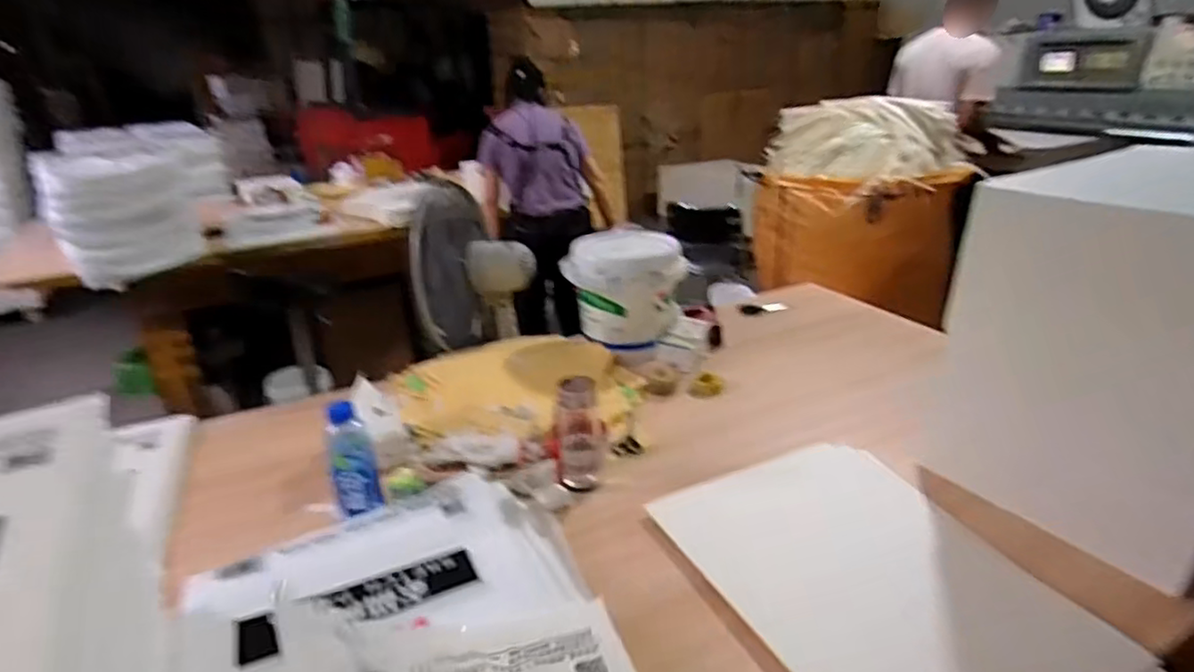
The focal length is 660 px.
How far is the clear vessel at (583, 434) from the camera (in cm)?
108.0
